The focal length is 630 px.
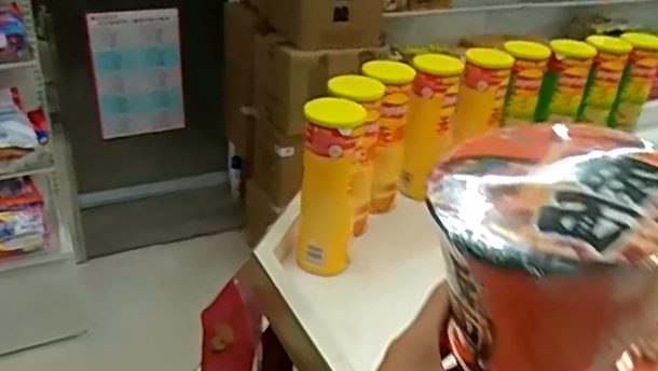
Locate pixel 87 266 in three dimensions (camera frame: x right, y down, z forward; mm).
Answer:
(-1010, 341, 2623)

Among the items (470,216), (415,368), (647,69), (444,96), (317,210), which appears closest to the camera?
(470,216)

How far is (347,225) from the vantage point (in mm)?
751

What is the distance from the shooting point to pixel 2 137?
79.41 inches

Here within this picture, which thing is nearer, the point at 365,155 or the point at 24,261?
the point at 365,155

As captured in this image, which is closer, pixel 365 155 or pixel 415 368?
pixel 415 368

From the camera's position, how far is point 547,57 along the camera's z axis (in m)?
0.958

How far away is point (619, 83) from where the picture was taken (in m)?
1.042

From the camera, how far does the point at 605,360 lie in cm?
34.5

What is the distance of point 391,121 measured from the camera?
32.86 inches

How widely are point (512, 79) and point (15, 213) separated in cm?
177.6

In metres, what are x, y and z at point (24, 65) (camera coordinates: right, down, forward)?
(-0.994, -0.392, 2.043)

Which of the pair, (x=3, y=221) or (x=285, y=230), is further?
(x=3, y=221)

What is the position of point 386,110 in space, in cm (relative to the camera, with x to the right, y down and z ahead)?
(7.5, -9.8, 81.9)

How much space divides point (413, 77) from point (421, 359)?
510 millimetres

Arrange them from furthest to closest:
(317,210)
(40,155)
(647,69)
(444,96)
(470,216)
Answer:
(40,155), (647,69), (444,96), (317,210), (470,216)

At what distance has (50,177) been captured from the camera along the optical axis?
96.04 inches

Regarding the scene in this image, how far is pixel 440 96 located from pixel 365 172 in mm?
178

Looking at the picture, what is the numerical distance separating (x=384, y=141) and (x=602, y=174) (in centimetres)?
51.3

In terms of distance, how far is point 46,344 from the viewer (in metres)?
2.265

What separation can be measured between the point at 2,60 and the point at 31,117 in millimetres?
353

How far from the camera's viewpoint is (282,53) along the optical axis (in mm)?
2300

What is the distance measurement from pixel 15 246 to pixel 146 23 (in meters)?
1.178
